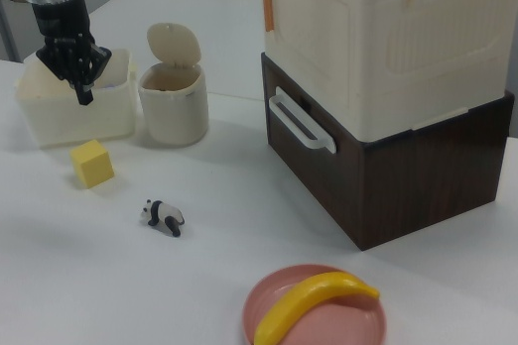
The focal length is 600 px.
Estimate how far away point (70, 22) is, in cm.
85.4
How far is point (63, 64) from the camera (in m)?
0.91
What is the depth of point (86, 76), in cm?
91.2
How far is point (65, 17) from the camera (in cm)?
84.9
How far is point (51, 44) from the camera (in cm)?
90.9
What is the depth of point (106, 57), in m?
0.89
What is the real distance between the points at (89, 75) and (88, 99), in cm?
5.1
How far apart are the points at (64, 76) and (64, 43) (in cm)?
6.2
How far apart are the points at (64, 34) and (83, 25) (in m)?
0.03
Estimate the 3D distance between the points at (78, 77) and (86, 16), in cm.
9.8
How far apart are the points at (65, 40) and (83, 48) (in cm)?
3.1
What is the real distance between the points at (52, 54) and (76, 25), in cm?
9.2
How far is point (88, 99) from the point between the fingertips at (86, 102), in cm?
1.7
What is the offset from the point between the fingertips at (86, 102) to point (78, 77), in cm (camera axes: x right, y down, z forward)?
-0.5, -3.6, -4.0
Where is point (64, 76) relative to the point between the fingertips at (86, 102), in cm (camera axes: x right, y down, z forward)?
-2.9, -3.9, -2.5
